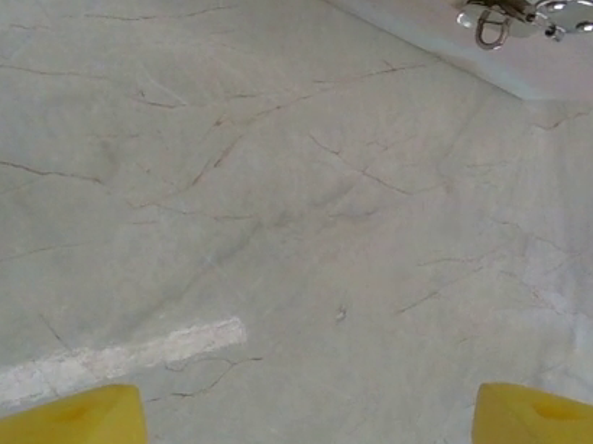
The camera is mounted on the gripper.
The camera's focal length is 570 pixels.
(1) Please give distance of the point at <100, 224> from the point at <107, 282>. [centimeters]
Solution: 1.7 cm
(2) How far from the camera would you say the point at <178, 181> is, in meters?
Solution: 0.164 m
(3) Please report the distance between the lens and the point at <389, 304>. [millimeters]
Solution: 234 mm
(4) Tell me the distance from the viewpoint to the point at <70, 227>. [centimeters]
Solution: 14.8 cm
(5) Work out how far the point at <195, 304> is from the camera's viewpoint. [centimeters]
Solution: 17.7 cm
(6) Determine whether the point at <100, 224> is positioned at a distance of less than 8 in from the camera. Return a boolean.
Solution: True
